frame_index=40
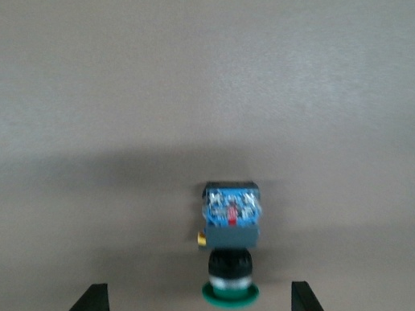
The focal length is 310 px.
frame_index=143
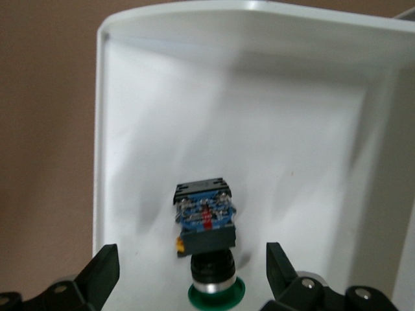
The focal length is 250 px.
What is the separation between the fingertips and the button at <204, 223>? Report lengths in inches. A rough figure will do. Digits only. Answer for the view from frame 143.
1
